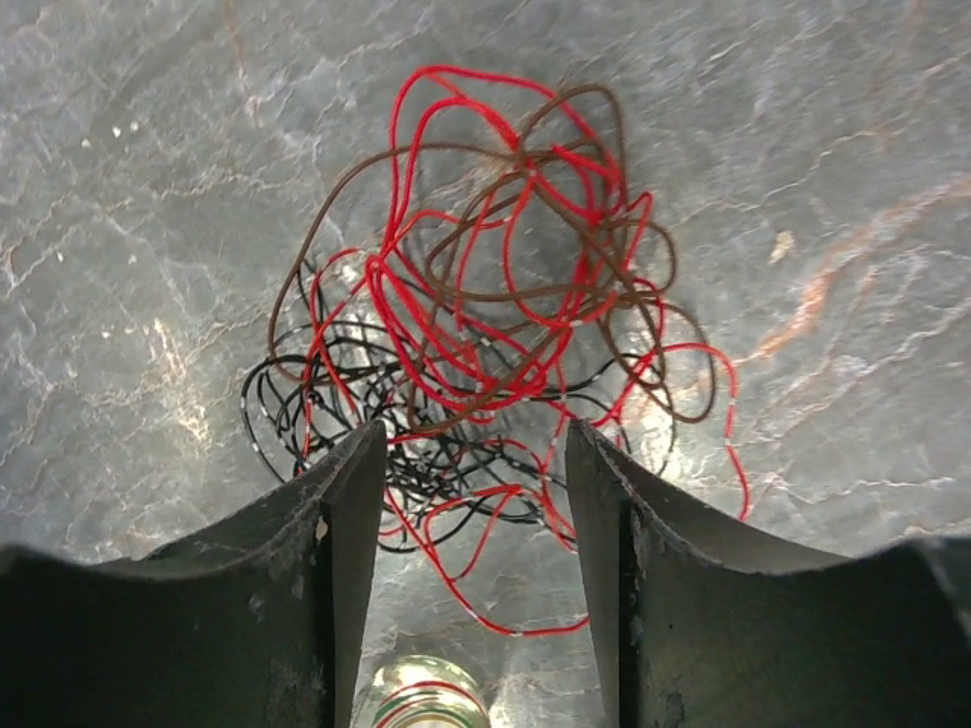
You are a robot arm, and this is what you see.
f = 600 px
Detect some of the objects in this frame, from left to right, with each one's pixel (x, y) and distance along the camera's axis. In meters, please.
1. black wire: [298, 398], 0.229 m
2. red wire: [452, 357], 0.214 m
3. brown wire: [609, 241], 0.195 m

